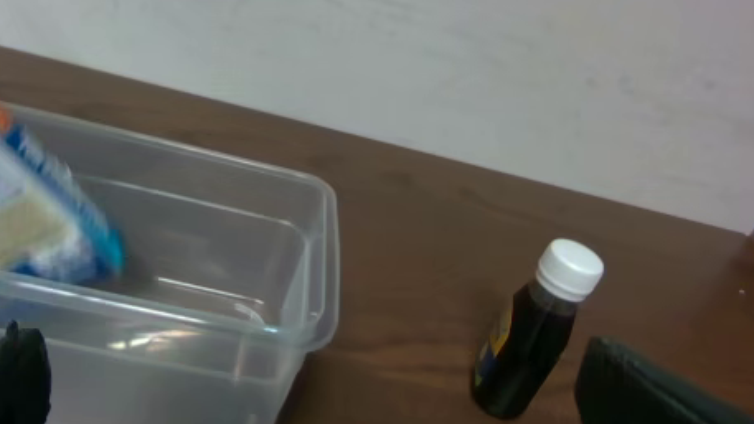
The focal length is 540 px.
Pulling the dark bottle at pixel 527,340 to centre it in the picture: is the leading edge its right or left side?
left

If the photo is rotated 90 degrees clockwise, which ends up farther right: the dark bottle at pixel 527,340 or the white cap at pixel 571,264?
the white cap

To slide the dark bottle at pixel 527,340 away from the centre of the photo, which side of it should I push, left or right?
left

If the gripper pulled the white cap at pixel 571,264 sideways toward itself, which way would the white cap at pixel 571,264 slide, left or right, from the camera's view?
left

